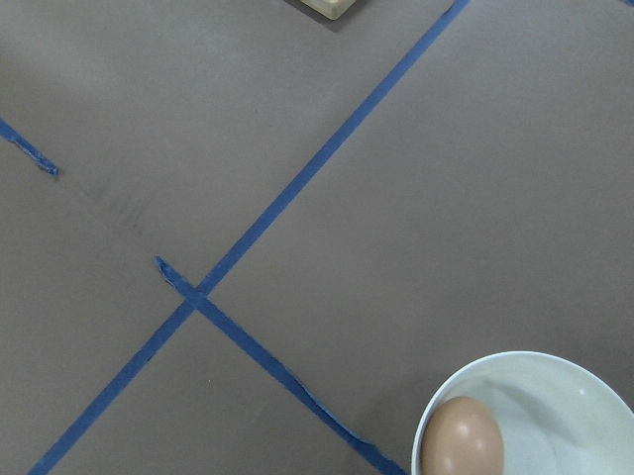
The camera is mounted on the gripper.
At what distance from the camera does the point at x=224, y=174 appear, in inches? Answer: 13.5
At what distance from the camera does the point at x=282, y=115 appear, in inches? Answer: 14.1
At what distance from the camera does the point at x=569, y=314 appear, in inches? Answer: 11.8
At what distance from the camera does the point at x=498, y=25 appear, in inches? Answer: 14.8
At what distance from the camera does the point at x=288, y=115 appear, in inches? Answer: 14.1
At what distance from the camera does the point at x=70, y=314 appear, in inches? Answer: 12.5
